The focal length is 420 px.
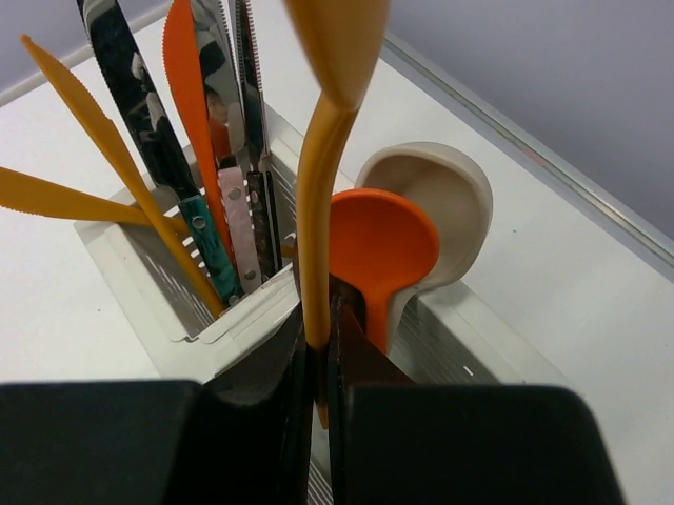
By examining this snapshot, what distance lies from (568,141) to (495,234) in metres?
0.123

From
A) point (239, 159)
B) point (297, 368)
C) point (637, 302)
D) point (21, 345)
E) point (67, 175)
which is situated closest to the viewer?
point (297, 368)

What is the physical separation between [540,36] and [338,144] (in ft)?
1.037

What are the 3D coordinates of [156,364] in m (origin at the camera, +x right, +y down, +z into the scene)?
(-0.067, 0.040, 0.151)

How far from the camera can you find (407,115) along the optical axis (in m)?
0.358

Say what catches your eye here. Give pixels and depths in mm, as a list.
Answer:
- glossy yellow spoon (318, 209): 87 mm

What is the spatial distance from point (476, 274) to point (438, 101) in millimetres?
183

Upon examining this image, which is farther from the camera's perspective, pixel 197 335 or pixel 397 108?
pixel 397 108

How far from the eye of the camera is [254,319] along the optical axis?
15.4 cm

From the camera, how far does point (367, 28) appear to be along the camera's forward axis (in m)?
0.064

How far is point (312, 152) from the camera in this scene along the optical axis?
0.078 m

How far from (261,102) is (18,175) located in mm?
96

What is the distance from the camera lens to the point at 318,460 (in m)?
0.227

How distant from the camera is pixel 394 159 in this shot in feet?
0.418

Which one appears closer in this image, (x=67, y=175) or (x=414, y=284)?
(x=414, y=284)

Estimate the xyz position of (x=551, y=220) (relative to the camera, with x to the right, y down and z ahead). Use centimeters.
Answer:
(15.3, -2.5, 29.9)

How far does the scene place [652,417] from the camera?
0.237 meters

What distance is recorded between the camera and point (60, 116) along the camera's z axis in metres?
0.413
